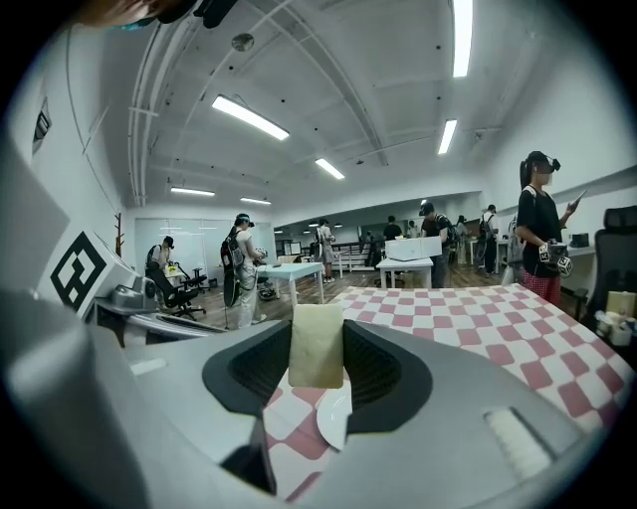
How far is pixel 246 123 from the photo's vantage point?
7.594 ft

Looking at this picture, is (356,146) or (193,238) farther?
(193,238)

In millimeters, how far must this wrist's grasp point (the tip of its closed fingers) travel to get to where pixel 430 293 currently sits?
771

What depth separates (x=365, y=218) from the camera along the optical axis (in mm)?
5326

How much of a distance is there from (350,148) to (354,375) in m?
4.50

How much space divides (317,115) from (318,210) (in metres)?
3.13

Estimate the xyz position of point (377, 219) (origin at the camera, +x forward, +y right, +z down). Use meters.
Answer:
(5.154, 2.103, -1.106)

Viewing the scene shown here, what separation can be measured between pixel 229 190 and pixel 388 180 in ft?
17.84

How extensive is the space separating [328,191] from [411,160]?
2767 millimetres

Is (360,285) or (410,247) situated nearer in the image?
(410,247)

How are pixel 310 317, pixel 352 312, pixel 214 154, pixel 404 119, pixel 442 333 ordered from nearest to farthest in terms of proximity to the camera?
pixel 310 317, pixel 442 333, pixel 352 312, pixel 404 119, pixel 214 154

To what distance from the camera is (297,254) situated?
496.9 cm

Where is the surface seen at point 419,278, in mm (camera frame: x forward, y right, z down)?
(3058, 2301, 663)

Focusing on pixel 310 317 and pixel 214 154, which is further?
pixel 214 154

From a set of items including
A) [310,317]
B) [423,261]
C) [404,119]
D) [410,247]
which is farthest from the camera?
[404,119]

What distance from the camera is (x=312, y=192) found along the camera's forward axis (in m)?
5.22

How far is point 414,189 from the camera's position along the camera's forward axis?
3.75 meters

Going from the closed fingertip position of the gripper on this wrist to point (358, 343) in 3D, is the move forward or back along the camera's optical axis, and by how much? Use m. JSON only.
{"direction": "back", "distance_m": 0.030}

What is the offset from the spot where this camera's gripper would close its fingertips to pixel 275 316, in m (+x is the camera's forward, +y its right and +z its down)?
(2.115, -0.684, 1.002)

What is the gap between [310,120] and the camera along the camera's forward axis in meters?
2.50

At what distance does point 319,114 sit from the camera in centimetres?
234.5

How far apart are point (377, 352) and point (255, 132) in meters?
3.91

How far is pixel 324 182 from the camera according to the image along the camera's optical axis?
16.246 ft

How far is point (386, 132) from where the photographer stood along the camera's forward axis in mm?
2685

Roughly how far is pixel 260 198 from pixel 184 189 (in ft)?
9.88

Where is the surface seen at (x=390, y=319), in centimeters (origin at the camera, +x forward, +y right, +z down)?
(48.5, 25.7, 25.1)

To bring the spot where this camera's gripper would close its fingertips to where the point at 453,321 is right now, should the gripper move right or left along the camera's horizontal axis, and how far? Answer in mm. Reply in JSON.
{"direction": "right", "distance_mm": 445}
